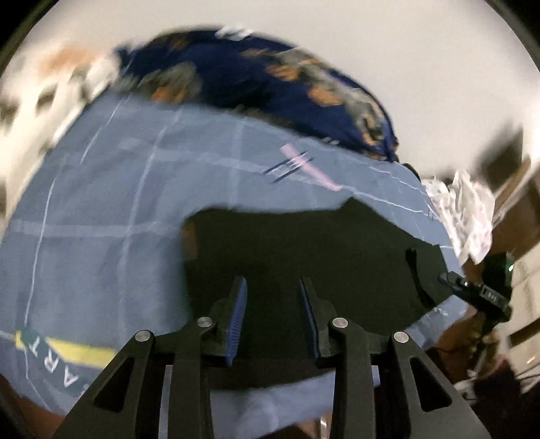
Now find how far pixel (211, 119) is from the black pants near (303, 253). -> My estimate is 27.9 cm.
Of the black pants near (303, 253) and pixel (211, 119), which lies nearer to the camera? -> The black pants near (303, 253) is nearer.
Quick check: how far is pixel (301, 55) from pixel (264, 329)? -> I get 58.6 cm.
From this vantage point, how far off is pixel (301, 55)? -> I'd estimate 39.4 cm.
distance from camera to pixel (309, 379)? -> It's 17.0 cm away.
Estimate how far from the lens pixel (229, 77) is. -> Approximately 31.2 cm.
